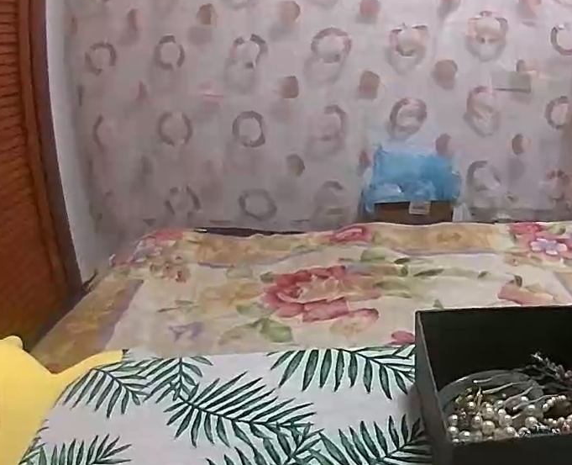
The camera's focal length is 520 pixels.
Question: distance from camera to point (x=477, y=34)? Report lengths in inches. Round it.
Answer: Looks like 75 in.

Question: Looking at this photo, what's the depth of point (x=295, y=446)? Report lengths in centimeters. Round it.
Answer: About 30 cm from the camera.

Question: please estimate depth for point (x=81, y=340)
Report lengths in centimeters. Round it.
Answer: Maybe 97 cm.

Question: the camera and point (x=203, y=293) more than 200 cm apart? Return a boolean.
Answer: false

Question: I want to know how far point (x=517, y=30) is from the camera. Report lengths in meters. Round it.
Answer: 1.85 m, roughly.

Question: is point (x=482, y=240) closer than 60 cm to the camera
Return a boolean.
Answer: false

